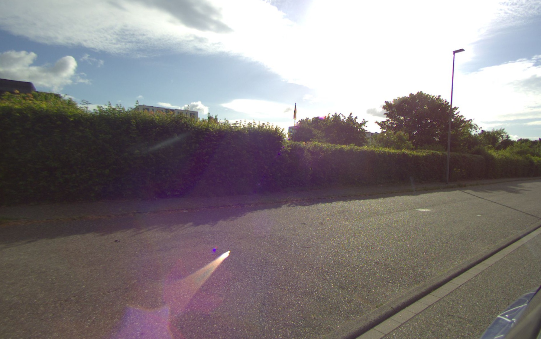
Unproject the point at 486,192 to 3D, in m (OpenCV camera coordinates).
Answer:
(11.30, 1.14, 15.86)

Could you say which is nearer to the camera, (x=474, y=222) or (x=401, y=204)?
(x=474, y=222)

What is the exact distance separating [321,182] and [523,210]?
6956 millimetres

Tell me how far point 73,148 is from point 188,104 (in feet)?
11.4

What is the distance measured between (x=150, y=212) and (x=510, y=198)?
14.8 m

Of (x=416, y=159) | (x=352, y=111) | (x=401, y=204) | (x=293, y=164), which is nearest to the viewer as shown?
(x=401, y=204)

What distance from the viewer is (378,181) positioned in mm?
15706

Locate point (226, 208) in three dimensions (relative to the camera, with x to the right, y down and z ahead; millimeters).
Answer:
(-1142, 974, 7806)

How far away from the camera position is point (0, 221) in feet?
16.8

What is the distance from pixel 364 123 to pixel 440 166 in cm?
1294

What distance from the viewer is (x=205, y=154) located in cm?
939

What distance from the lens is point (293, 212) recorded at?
762cm

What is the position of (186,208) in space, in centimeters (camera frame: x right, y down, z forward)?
(-206, 91, 730)

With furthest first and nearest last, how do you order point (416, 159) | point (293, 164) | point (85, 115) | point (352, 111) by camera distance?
point (352, 111), point (416, 159), point (293, 164), point (85, 115)

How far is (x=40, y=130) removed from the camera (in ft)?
22.0

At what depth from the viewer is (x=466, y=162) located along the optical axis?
23.4m

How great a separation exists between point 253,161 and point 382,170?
8.70 metres

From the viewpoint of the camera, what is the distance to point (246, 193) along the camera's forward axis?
9.91 metres

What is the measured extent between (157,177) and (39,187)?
8.75ft

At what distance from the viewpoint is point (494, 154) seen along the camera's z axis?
2804cm

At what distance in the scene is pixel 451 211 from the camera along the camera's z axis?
9.24 meters

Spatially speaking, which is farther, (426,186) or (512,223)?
(426,186)
